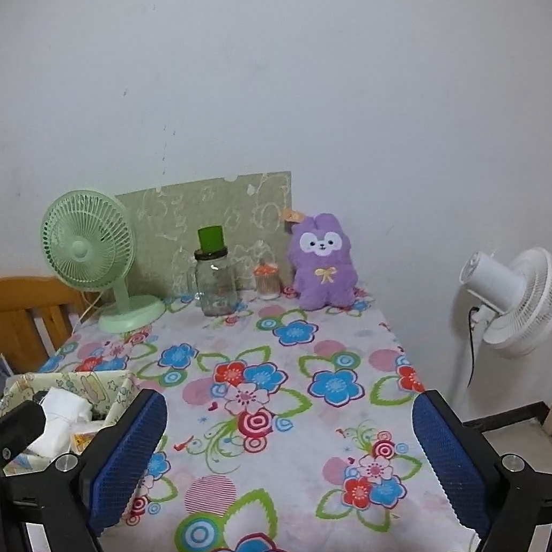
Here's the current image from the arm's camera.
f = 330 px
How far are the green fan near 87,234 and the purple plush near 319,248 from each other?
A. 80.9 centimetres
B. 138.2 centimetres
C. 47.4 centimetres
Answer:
C.
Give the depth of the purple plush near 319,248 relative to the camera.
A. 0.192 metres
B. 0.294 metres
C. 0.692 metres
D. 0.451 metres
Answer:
C.
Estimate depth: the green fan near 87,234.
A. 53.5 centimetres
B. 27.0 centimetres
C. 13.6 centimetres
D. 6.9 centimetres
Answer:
A.
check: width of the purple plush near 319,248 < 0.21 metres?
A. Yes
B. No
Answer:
A.
